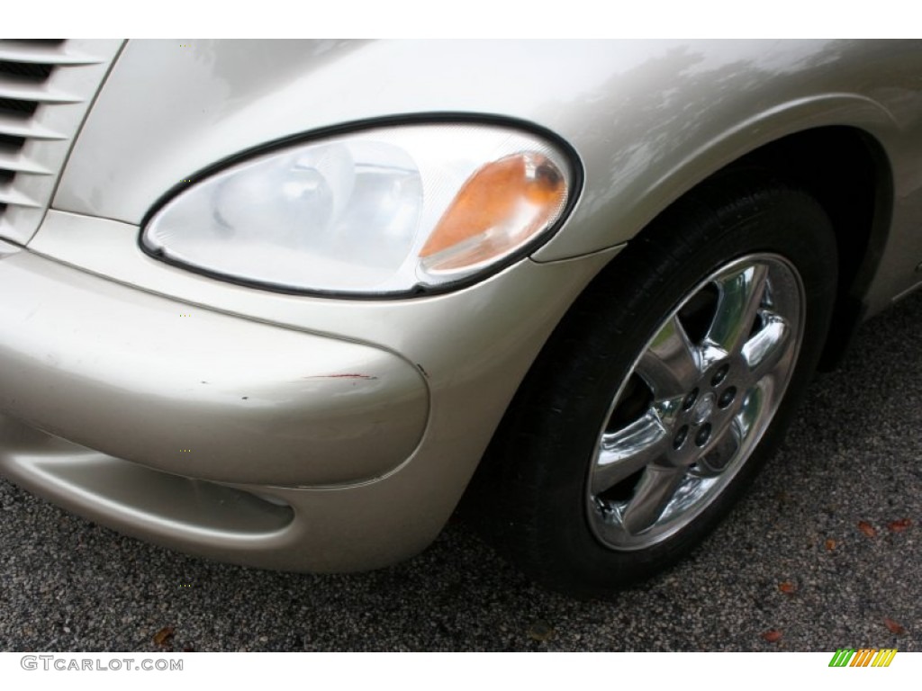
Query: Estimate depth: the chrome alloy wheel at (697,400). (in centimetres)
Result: Around 187.1 centimetres.
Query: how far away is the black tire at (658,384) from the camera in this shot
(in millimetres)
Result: It's about 1794 millimetres away.
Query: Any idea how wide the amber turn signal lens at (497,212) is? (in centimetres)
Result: Around 9.0 centimetres across.
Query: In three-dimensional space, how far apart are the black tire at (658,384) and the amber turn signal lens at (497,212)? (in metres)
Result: Around 0.379 metres, point to point.
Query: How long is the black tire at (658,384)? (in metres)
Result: around 0.584 metres
